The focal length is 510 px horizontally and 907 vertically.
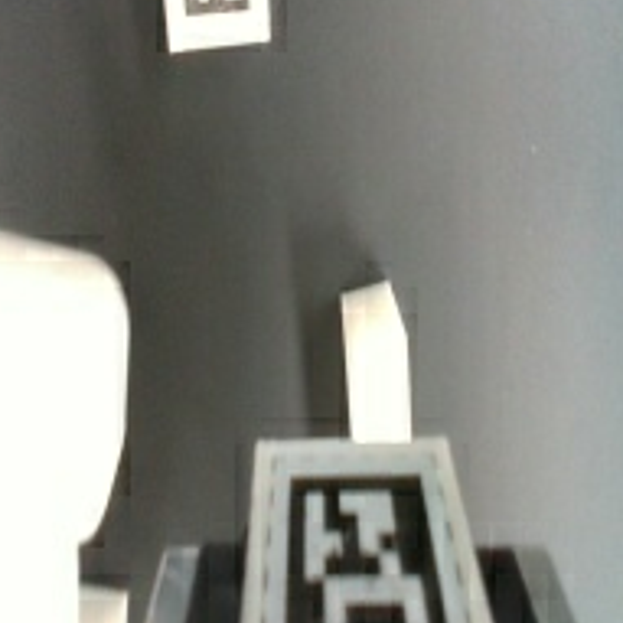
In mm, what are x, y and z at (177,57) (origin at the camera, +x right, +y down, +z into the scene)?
(-48, -51, 185)

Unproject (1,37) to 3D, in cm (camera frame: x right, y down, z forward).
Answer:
(-10.7, -5.3, 17.9)

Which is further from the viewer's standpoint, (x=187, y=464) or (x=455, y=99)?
(x=187, y=464)

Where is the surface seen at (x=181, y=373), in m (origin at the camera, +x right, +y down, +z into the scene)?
(-0.053, 0.014, 0.212)

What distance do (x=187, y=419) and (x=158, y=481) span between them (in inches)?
0.85

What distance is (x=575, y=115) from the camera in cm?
20.0

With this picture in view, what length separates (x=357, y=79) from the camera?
0.625 ft

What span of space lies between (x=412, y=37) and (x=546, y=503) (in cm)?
13.9

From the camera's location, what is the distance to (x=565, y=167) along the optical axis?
204mm

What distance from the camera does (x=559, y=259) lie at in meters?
0.213

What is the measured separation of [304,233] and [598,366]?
0.441ft

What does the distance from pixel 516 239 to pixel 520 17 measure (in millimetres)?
49

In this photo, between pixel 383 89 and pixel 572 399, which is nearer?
pixel 383 89

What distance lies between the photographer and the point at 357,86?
0.191 m

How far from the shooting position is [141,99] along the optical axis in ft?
0.613

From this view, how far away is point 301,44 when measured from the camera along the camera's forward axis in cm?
18.6

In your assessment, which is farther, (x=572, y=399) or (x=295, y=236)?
(x=572, y=399)

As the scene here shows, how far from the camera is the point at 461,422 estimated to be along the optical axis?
227mm

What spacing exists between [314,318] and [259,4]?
3.13 inches

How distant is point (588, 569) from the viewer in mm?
251

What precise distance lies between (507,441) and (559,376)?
27 millimetres
